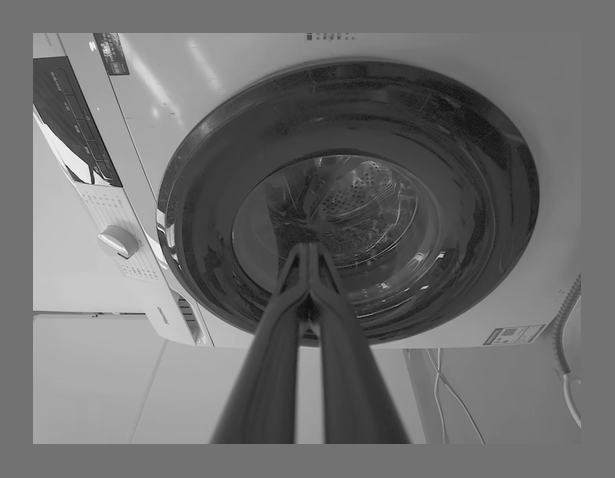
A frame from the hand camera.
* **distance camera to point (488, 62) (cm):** 27.9
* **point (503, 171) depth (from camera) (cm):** 30.6
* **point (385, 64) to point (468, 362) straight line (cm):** 101.6
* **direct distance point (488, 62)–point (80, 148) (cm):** 49.5
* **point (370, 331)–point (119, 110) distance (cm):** 50.3
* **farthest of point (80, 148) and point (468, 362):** point (468, 362)
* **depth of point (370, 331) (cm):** 51.8
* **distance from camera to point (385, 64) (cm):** 26.9
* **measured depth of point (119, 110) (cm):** 32.1
